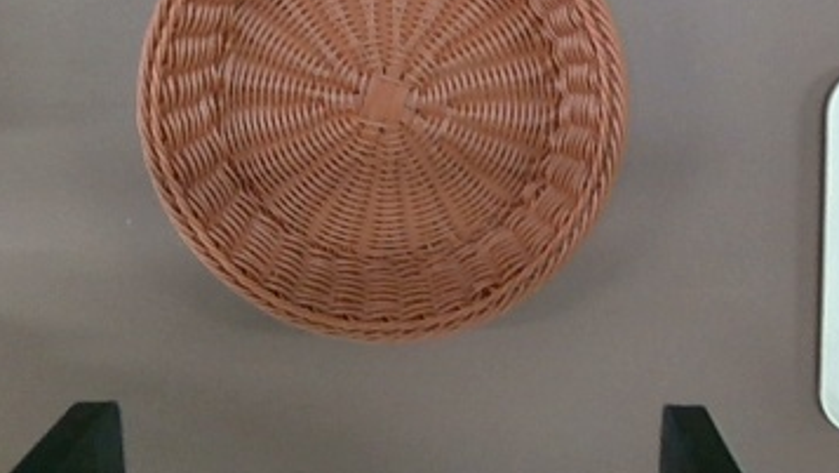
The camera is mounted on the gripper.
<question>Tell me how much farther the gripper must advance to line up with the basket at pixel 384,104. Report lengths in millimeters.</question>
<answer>428mm</answer>
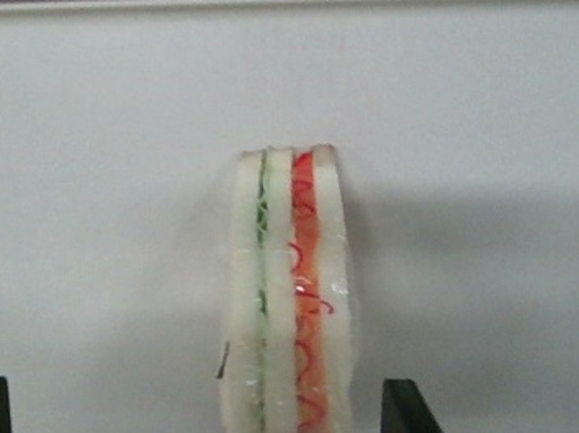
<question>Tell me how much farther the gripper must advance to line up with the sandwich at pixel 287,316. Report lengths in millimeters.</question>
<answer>91mm</answer>
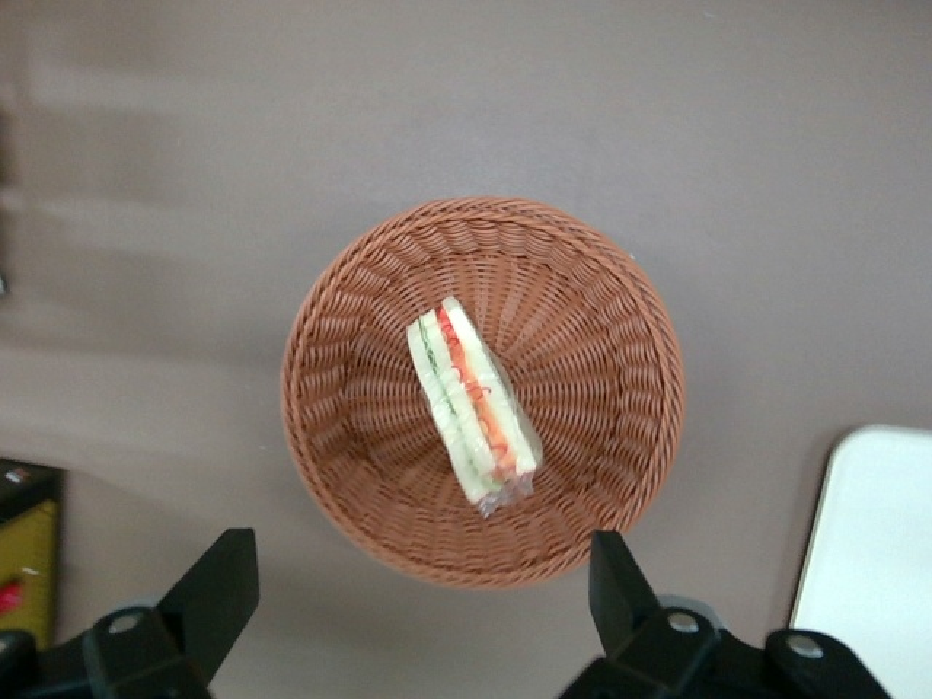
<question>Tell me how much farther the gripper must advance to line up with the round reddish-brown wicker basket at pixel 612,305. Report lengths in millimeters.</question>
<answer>265mm</answer>
